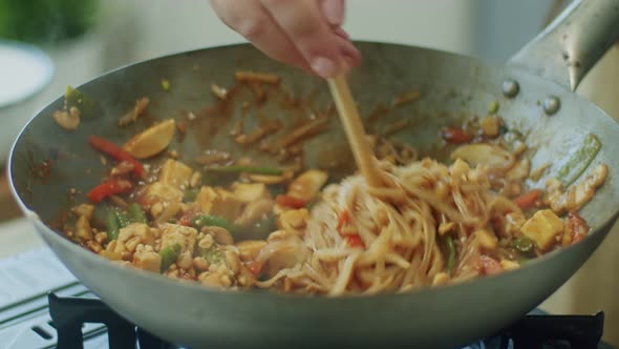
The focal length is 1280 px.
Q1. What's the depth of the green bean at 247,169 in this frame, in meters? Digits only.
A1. 0.834

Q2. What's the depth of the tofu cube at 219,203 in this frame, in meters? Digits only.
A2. 0.800

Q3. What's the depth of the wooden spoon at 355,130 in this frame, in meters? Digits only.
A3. 0.699

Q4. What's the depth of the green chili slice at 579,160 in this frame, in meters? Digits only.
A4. 0.750

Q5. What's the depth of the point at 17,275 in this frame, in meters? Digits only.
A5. 0.763

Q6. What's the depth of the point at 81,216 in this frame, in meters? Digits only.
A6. 0.751

